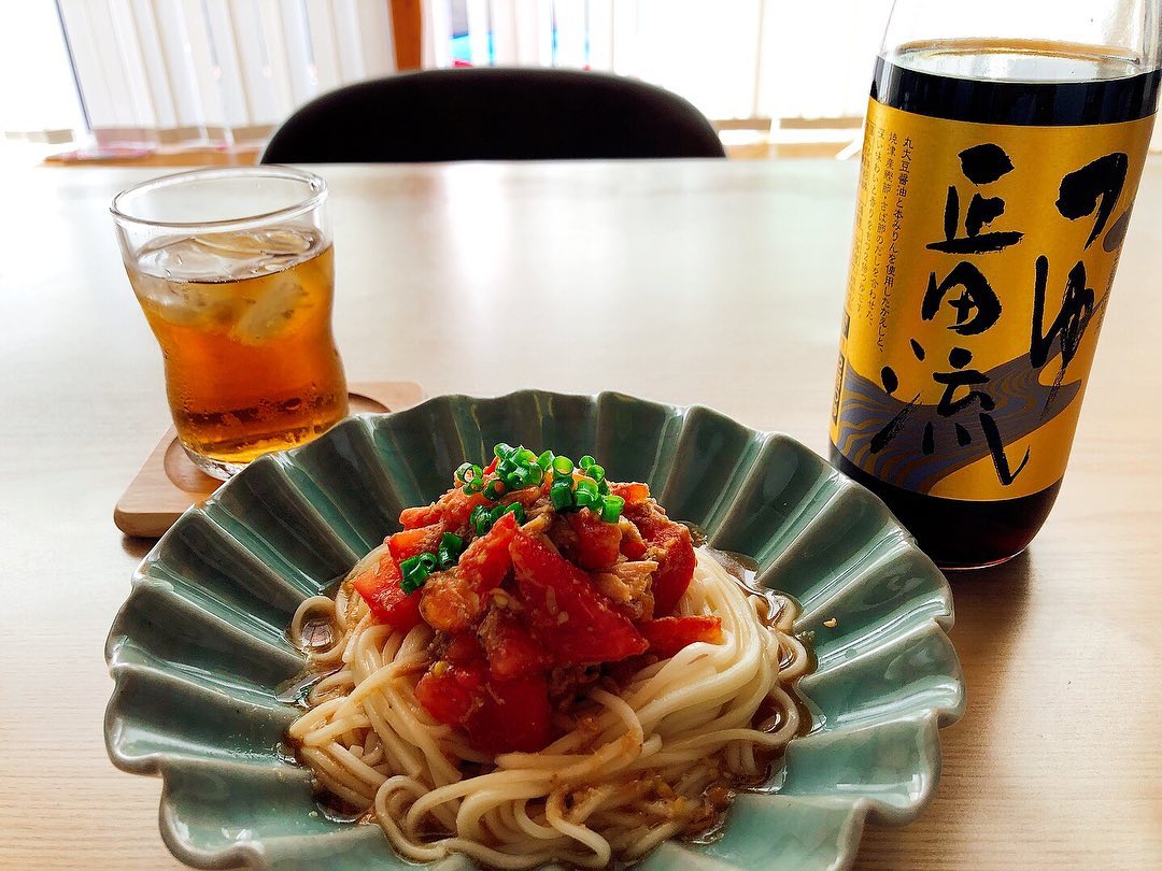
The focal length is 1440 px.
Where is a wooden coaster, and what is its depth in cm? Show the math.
Position in the image: (194, 483)
Edges: (113, 513), (412, 383)
Size in pixels = √((412 - 113)² + (513 - 383)²) = 326 px
Actual size ≈ 10.7 cm
Depth = focal length · actual size / size in pixels = 1440 · 10.7 / 326 = 47.3 cm
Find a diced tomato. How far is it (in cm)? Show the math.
Position in the image: (568, 608)
Edges: (510, 546), (615, 658)
Size in pixels = √((615 - 510)² + (658 - 546)²) = 154 px
Actual size ≈ 3.9 cm
Depth = focal length · actual size / size in pixels = 1440 · 3.9 / 154 = 36.5 cm
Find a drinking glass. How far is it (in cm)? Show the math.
Position in the image: (238, 305)
Edges: (208, 171), (269, 452)
Size in pixels = √((269 - 208)² + (452 - 171)²) = 288 px
Actual size ≈ 9.3 cm
Depth = focal length · actual size / size in pixels = 1440 · 9.3 / 288 = 46.5 cm
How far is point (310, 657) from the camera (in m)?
0.406
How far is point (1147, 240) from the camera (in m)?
0.669
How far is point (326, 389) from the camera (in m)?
0.484
